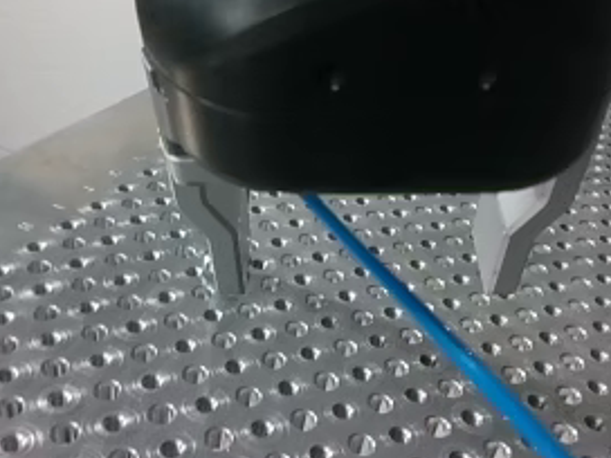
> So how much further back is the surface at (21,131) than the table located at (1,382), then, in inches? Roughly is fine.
56 inches
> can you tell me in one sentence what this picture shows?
a black gripper with two grey fingers is held over a metal surface full of holes, with a thin blue rod-like object running between the fingers.
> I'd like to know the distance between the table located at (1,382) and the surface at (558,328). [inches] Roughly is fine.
8 inches
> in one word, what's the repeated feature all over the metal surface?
holes
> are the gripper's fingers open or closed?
the gripper's fingers are open, with a wide gap between them.
